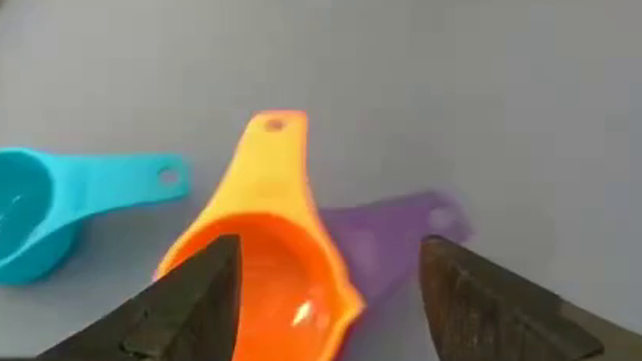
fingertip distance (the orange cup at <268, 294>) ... 5 in.
